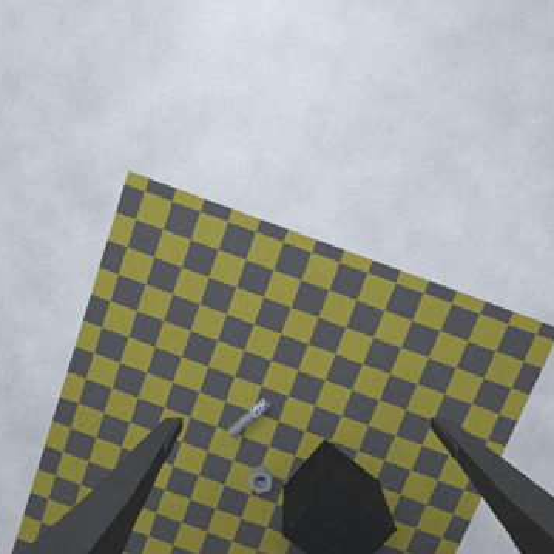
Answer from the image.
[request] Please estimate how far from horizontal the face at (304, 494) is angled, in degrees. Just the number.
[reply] 90
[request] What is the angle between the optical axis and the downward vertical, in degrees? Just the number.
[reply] 6
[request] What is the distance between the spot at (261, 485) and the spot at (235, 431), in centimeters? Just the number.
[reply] 5.9
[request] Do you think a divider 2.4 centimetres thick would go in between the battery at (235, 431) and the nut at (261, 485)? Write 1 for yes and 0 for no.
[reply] 1
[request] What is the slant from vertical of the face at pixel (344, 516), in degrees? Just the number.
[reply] 90
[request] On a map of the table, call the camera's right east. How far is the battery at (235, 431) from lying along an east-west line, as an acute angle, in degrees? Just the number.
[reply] 43
